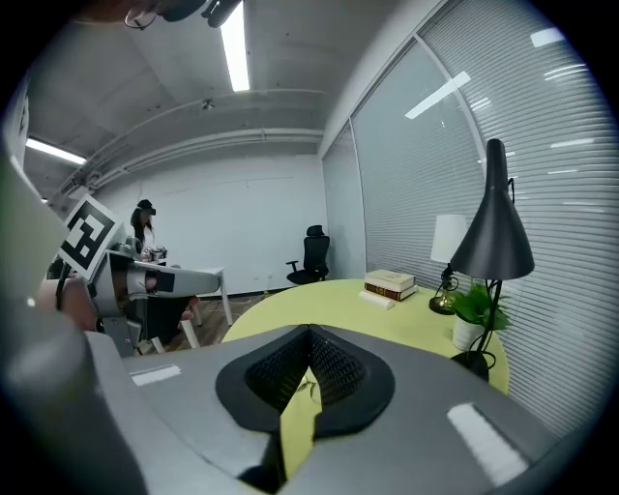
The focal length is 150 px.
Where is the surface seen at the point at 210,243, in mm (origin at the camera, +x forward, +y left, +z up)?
(2357, 1796, 125)

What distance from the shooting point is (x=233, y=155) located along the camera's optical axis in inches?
89.76

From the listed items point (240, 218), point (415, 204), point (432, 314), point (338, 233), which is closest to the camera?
point (432, 314)

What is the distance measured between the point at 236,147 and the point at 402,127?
9.119 feet

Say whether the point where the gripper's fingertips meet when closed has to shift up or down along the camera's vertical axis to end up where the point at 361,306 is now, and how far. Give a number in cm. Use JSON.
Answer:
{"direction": "down", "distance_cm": 20.0}

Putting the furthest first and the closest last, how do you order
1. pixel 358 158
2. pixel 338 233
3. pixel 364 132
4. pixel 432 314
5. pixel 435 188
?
pixel 338 233 > pixel 358 158 > pixel 364 132 > pixel 435 188 > pixel 432 314

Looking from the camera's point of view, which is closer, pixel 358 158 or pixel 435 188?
pixel 435 188

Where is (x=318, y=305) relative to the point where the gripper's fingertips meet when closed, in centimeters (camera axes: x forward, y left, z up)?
(56.0, -5.2, -20.9)

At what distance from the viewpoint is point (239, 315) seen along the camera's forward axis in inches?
73.76

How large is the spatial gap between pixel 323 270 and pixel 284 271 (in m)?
0.836

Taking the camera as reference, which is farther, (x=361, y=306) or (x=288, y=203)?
(x=288, y=203)

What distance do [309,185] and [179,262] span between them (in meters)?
2.896

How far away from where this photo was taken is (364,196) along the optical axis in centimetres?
137.8

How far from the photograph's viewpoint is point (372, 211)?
128.3cm

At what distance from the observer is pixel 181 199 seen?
215.0cm

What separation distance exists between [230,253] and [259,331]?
2335mm

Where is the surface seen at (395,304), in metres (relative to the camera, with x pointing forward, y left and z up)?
(0.580, -0.387, -0.244)

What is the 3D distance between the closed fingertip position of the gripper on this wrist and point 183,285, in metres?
0.134

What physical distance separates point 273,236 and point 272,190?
0.831 meters

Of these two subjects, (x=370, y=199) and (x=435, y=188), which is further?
(x=370, y=199)

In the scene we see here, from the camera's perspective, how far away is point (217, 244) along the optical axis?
2.386 meters

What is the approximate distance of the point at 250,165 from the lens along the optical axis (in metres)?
2.372

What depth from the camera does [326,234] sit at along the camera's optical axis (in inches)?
102.59

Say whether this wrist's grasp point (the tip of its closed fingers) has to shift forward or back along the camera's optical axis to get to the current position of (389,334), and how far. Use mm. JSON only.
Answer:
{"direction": "forward", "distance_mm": 294}

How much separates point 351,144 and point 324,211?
1.367 metres

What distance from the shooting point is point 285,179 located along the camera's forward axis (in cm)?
251.8

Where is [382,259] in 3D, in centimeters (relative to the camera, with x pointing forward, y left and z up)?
(121.5, -65.2, -8.5)
